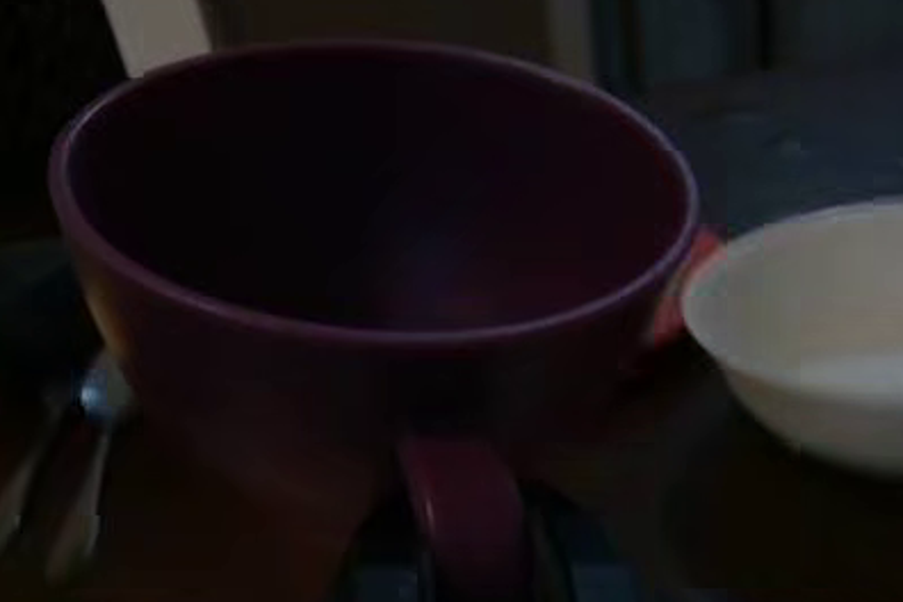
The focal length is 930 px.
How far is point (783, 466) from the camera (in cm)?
32.2
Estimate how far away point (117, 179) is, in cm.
13.8
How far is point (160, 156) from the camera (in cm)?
14.9
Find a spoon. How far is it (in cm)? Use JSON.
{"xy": [106, 400], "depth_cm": 44.3}
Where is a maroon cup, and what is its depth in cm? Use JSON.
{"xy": [375, 263], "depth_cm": 17.7}
